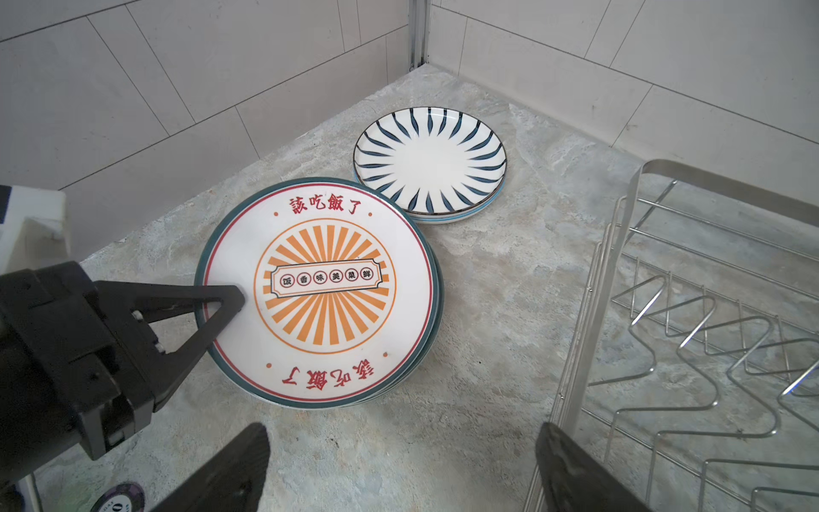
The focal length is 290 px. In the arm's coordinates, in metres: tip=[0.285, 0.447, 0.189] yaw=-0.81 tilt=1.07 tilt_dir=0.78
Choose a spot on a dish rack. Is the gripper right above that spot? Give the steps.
Dish rack: pixel (686, 399)
Going straight down, the gripper lands at: (398, 470)
Error right in the picture ≈ 0.258 m
Error up in the picture ≈ 0.048 m
Picture right, in the arm's axes = (cos(yaw), sin(yaw)) = (cos(-0.81), sin(-0.81)) = (0.689, -0.724)
Picture up, in the arm's axes = (-sin(yaw), cos(yaw)) = (0.724, 0.689)
Move = error right · picture right + error up · picture up = 0.258 · (0.689, -0.724) + 0.048 · (0.724, 0.689) = (0.213, -0.154) m
New position = tip + move = (0.285, 0.447) + (0.213, -0.154) = (0.498, 0.293) m
Length of the move = √(0.213² + (-0.154)²) = 0.263 m
Lined up (within 0.02 m)? 0.263 ≥ 0.02, so no
